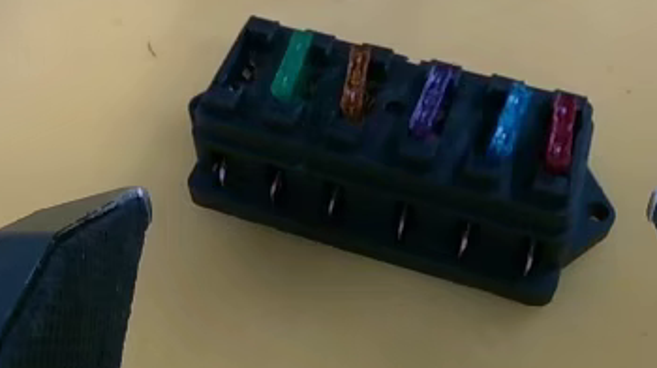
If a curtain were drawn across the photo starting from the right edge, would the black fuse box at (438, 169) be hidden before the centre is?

yes

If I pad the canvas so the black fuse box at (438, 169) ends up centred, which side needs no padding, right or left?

left

